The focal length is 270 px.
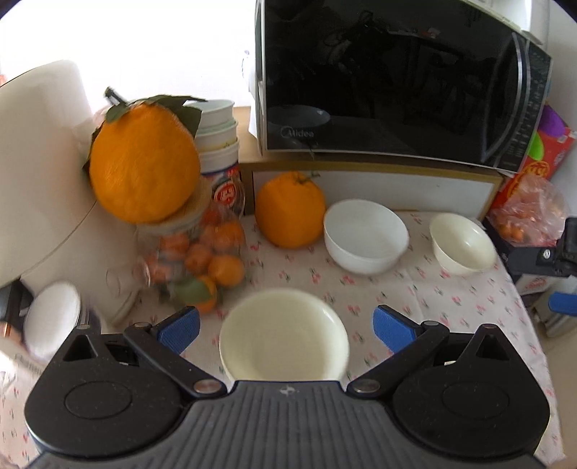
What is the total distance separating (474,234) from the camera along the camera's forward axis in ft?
1.177

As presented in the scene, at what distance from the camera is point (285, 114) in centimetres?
29.2

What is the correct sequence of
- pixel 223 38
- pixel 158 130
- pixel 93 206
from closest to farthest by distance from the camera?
pixel 158 130, pixel 93 206, pixel 223 38

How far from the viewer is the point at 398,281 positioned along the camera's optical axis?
0.339 metres

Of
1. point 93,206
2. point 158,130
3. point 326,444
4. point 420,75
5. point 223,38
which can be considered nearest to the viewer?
point 326,444

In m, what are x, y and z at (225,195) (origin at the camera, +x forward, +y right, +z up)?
(0.347, -0.080, 0.066)

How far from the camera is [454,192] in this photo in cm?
43.7

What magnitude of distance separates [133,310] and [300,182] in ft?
0.877

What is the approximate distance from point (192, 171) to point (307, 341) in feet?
0.669

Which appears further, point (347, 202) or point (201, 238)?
point (347, 202)

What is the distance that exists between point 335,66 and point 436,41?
140mm

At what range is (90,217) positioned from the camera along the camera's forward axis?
20.8cm

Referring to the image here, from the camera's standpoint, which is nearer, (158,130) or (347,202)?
(158,130)

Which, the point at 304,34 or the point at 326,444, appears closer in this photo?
the point at 326,444

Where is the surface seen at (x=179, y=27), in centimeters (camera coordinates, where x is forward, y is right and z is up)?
(41.3, -23.6, 48.2)

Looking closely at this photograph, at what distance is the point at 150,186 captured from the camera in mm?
176

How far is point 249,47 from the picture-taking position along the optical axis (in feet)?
0.849

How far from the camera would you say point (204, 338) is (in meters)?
0.276

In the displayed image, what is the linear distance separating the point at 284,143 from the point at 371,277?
0.684 feet

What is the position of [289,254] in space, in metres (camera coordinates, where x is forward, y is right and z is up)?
(0.368, 0.005, -0.012)

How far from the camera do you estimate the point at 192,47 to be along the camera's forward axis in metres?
0.452

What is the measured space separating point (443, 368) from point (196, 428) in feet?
0.213

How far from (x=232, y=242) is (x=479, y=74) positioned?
405 mm
